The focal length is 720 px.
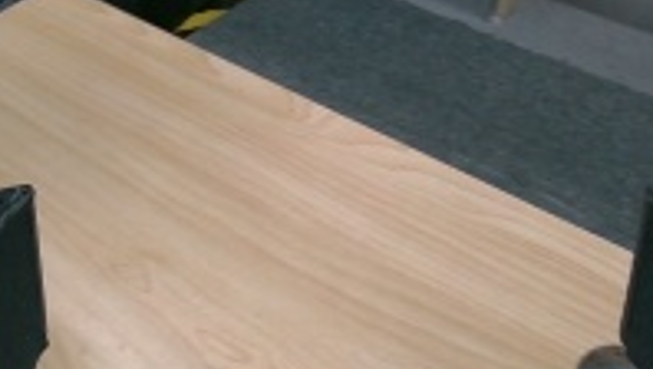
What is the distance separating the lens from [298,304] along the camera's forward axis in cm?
39.7

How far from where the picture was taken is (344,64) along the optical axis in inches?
59.33

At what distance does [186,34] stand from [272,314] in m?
1.291

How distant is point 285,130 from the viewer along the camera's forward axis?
494 mm

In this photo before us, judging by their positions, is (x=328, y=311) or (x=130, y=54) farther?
(x=130, y=54)

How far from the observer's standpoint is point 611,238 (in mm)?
1196

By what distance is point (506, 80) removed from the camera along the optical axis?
1467 mm

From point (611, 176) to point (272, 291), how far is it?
1031 millimetres

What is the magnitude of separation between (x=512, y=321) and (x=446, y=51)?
1.210m

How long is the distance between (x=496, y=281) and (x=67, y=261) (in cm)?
24.8

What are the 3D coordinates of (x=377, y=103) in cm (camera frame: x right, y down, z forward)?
(9.7, -16.0, 142.4)

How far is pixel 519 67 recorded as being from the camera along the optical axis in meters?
1.495

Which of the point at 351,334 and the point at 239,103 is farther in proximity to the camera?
the point at 239,103

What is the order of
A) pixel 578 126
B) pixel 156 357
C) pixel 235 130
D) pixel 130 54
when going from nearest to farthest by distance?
pixel 156 357
pixel 235 130
pixel 130 54
pixel 578 126

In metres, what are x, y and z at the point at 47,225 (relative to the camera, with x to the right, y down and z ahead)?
(-0.174, 0.026, 0.435)

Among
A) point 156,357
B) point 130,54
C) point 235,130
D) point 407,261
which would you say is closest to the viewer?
point 156,357

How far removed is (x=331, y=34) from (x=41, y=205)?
120.1 cm

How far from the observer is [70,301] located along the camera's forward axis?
0.397 meters

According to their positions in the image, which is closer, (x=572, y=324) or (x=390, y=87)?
(x=572, y=324)

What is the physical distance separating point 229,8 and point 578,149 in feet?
2.738

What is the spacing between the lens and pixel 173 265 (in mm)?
414

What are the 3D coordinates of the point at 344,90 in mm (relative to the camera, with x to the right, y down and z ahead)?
(33, -190, 1451)

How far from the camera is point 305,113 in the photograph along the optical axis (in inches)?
19.94
